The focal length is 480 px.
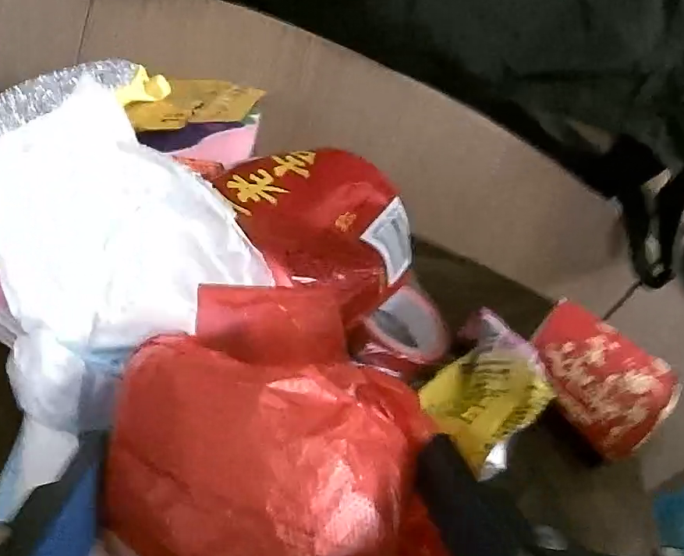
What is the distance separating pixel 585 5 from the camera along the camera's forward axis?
21.4cm

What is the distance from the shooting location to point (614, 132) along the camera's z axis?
261 mm

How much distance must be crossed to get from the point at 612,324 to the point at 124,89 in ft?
1.32

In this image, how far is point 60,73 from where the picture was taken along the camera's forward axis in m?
0.22

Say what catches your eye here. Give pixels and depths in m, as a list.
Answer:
- red plastic bag (267, 485): 0.083 m

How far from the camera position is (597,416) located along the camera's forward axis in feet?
0.72

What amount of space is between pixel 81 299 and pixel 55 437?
0.126 ft

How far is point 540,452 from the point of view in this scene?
227 mm

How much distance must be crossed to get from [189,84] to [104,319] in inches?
7.36

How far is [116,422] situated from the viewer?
0.09m

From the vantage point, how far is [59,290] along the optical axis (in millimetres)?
103

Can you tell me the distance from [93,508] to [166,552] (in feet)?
0.06

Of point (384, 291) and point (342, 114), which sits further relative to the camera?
point (342, 114)

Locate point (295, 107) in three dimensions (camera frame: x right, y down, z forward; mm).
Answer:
(-25, -101, 271)

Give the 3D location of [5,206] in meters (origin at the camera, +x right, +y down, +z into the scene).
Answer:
(-0.083, -0.020, 0.098)

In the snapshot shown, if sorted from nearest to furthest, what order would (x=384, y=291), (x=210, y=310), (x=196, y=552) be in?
1. (x=196, y=552)
2. (x=210, y=310)
3. (x=384, y=291)

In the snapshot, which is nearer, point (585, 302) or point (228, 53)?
point (228, 53)

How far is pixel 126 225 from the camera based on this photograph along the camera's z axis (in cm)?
10.9
